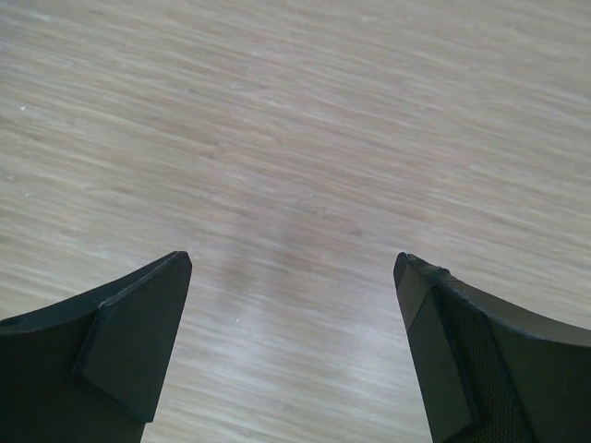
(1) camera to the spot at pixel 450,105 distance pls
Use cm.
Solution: 31.8
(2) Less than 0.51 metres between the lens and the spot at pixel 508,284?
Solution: Yes
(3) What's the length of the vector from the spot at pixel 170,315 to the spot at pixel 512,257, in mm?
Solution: 288
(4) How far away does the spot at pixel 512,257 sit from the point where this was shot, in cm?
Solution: 30.5
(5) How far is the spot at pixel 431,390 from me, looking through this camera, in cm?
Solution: 11.4
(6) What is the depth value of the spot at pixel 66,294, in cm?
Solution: 29.6
